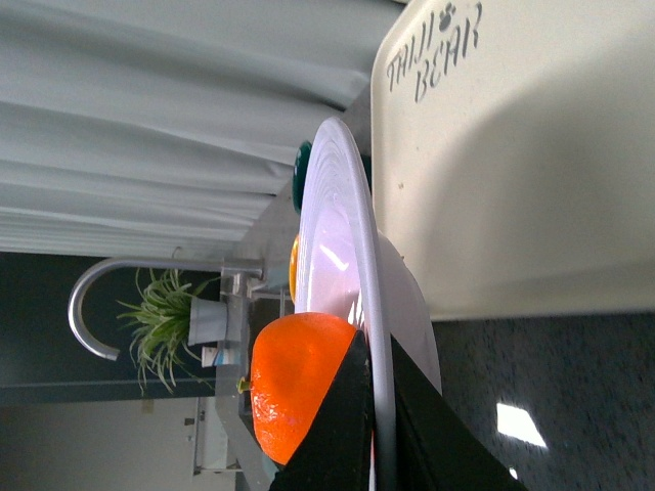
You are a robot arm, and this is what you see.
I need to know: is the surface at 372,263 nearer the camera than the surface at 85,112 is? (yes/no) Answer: yes
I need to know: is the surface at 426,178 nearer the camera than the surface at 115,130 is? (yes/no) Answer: yes
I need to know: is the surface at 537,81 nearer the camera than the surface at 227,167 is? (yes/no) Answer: yes
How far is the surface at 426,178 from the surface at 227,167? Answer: approximately 47.6 cm
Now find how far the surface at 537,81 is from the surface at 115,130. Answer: approximately 60.1 cm
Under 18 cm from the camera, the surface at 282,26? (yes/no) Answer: no
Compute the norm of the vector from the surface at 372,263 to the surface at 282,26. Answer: approximately 34.9 cm
